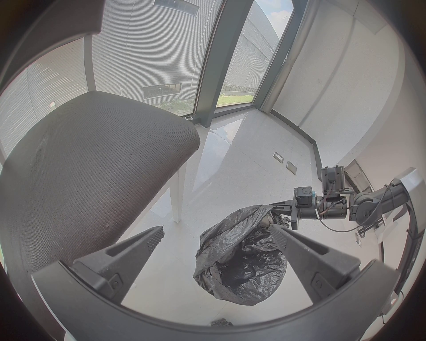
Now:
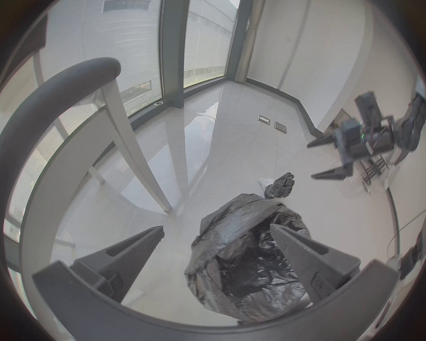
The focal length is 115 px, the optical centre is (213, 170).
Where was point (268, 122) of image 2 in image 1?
[281, 161]
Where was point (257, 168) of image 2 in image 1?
[261, 203]
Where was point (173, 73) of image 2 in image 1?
[209, 94]
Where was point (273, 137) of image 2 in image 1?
[282, 177]
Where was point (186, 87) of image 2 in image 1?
[217, 108]
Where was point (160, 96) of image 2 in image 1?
[191, 110]
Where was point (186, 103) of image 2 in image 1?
[213, 123]
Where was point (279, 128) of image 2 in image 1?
[290, 168]
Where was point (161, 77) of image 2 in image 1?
[197, 93]
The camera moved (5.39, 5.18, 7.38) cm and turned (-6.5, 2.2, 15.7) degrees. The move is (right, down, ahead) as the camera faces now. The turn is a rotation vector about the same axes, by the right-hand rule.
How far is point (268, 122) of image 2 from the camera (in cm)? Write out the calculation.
Same point in image 1: (281, 161)
Lens distortion: too large to triangulate
Estimated depth ≈ 90.6 cm
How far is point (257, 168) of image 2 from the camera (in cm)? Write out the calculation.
Same point in image 1: (261, 203)
Lens distortion: small
With the camera's turn undone = (261, 203) rotated by (6.5, -2.2, -15.7) degrees = (260, 176)
Shift in y = 176 − 168 = 8 px, too small to triangulate
Estimated depth ≈ 58.4 cm
